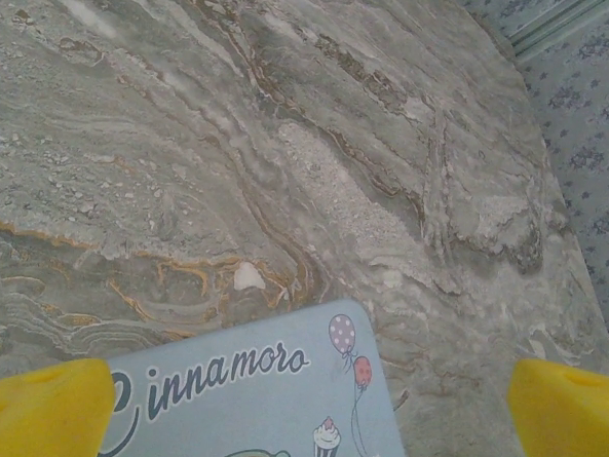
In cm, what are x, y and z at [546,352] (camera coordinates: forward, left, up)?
(44.6, -27.1, -13.9)

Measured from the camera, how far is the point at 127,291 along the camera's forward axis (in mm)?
203

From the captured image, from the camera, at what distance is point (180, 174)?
0.24 meters

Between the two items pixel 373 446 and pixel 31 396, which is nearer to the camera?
pixel 31 396

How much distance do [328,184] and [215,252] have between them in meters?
0.12

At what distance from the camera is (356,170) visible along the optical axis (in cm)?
34.0

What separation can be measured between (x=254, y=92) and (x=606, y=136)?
2.084 ft

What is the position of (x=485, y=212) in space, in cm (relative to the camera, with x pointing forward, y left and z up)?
(45.8, -20.6, 1.9)

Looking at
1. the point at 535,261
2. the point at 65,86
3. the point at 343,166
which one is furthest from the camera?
the point at 535,261

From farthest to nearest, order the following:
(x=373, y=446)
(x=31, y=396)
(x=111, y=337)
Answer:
(x=111, y=337) > (x=373, y=446) > (x=31, y=396)

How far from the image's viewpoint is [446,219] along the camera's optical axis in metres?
0.40

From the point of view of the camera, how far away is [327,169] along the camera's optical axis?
0.32 m

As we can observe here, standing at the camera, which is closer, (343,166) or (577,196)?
(343,166)

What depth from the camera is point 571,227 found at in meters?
0.61

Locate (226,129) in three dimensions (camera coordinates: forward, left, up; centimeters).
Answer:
(27.1, 5.2, 6.6)

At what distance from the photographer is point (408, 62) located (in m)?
0.46

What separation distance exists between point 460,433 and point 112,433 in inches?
11.56

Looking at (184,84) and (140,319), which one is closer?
(140,319)

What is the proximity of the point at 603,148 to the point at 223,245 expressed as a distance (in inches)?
27.08

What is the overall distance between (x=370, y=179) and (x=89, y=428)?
0.30m

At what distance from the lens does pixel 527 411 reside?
3.39 inches

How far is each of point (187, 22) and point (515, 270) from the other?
41.7 cm

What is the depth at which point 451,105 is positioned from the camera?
0.49 metres
